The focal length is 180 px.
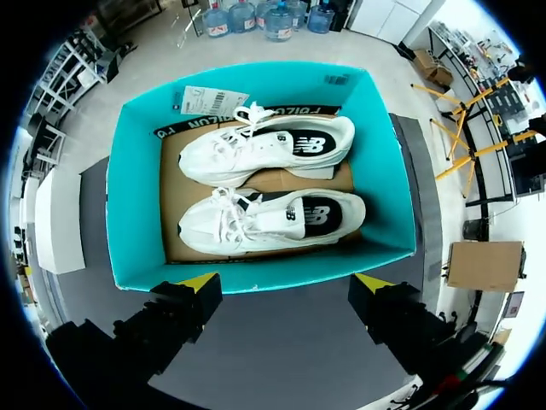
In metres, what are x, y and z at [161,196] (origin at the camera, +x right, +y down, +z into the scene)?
(-0.251, -0.027, 0.299)

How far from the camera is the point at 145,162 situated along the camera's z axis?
24.6 centimetres

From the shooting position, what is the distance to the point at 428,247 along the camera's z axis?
0.353 m

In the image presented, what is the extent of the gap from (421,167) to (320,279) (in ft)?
1.389

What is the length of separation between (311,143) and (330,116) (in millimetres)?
116

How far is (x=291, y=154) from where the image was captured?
0.791 ft

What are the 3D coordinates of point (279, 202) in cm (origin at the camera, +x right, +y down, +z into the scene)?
(-0.8, -1.1, 23.0)

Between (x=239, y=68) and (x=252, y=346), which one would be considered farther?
(x=252, y=346)

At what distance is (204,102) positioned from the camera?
9.47 inches

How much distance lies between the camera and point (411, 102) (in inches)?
51.09

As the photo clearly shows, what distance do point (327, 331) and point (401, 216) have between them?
0.285 m

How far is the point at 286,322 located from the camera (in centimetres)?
31.1

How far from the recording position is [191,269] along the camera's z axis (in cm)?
24.7

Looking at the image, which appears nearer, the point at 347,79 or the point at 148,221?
the point at 347,79

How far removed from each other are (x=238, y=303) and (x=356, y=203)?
0.909 feet

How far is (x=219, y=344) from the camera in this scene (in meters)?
0.293

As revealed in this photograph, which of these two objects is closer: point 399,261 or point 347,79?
point 347,79

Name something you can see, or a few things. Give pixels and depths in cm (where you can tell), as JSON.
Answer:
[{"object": "paper tag", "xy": [214, 100], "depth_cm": 24.2}, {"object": "teal shoebox", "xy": [132, 171]}]
